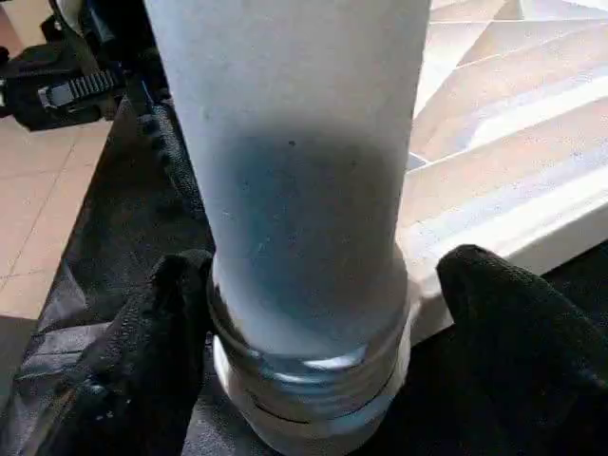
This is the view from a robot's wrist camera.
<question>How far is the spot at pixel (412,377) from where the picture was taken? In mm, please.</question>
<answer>135 mm</answer>
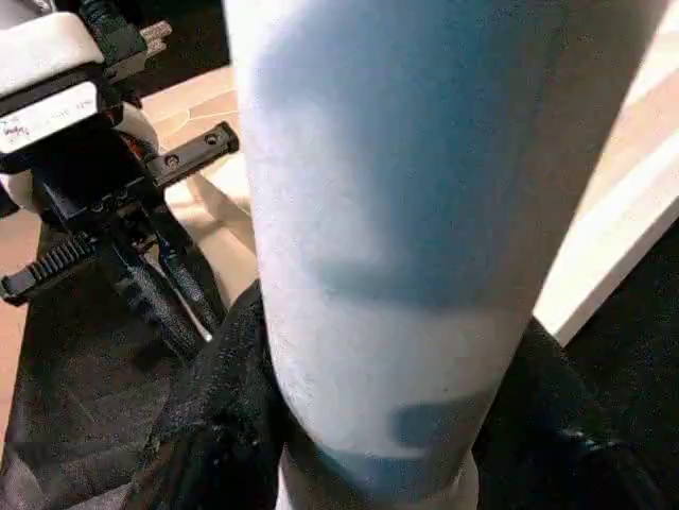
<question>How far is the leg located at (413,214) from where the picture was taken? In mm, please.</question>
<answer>45 mm</answer>
